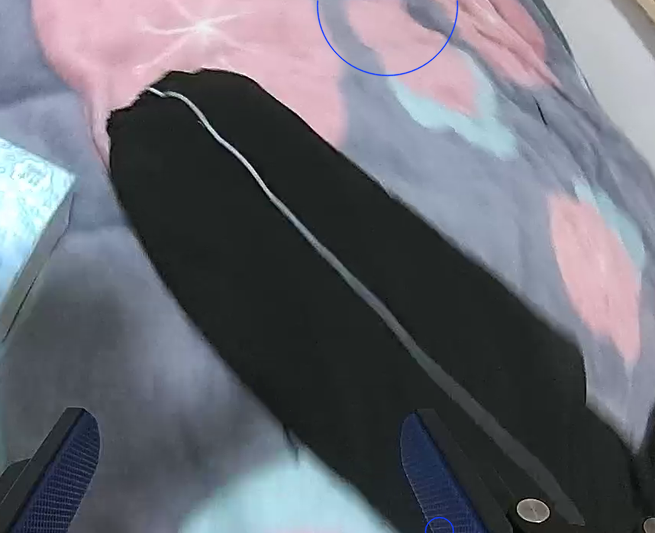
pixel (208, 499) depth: 218 mm
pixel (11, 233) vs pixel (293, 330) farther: pixel (293, 330)
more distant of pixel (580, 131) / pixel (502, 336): pixel (580, 131)
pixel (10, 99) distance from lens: 247 mm
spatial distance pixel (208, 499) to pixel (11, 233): 164 mm
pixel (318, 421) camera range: 258 mm
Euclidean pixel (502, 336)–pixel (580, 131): 528 mm
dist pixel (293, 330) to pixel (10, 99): 239 mm
